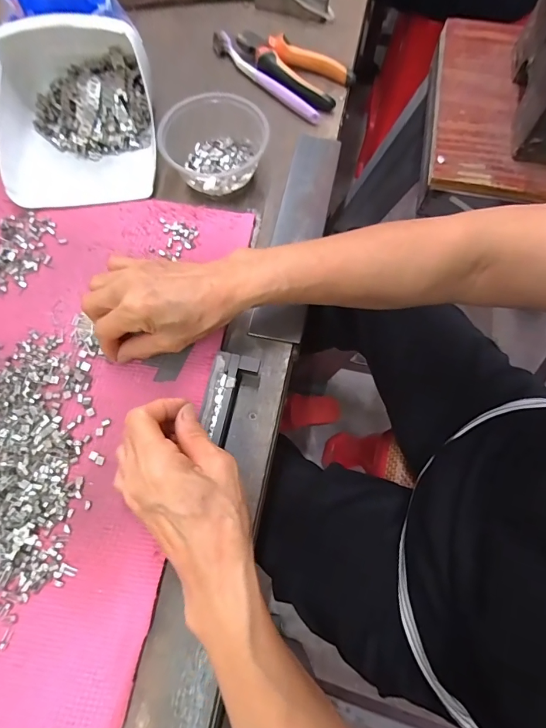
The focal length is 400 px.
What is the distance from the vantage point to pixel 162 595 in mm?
307

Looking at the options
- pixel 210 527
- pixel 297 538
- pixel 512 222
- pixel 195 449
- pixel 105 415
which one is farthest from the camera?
pixel 297 538

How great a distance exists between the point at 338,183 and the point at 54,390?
4.000 feet

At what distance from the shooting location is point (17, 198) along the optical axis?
40.1 cm

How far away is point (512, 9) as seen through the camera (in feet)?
3.015

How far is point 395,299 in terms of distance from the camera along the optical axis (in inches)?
13.50

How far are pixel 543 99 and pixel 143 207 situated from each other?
1.498 ft

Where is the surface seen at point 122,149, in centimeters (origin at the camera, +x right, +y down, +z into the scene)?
(-16.5, -23.4, 43.6)

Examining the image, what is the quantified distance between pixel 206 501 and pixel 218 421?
0.090 metres

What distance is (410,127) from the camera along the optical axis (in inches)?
27.85

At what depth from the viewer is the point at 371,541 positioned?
474 millimetres

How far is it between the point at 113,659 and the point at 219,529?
146 mm

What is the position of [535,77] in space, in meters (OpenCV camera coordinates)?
(0.306, -0.333, 0.466)

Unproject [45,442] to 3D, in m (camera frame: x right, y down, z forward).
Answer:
(-0.187, 0.064, 0.329)

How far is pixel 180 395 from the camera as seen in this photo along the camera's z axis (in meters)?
0.348

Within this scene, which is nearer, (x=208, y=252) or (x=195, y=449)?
(x=195, y=449)

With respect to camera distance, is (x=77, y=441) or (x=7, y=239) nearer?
(x=77, y=441)

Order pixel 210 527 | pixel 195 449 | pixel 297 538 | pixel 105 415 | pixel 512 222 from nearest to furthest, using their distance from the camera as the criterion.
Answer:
1. pixel 210 527
2. pixel 195 449
3. pixel 512 222
4. pixel 105 415
5. pixel 297 538

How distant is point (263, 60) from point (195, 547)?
0.517 m

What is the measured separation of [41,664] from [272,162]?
49.1 cm

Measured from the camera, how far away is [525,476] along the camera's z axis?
273 mm

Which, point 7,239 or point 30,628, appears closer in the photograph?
point 30,628

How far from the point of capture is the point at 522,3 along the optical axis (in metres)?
0.904
